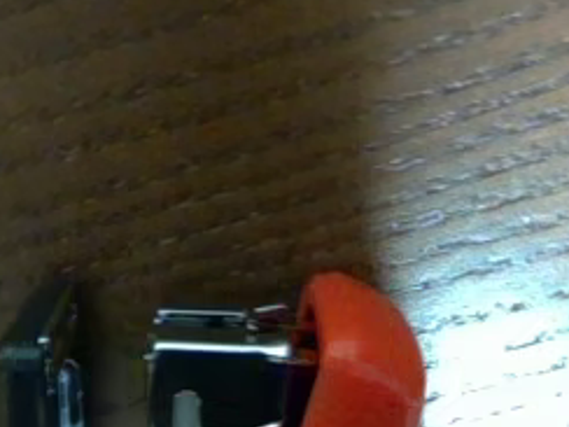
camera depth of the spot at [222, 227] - 0.081 m
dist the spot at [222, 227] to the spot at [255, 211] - 0.004 m
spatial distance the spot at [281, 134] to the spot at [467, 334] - 0.032 m
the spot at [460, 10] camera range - 0.076 m
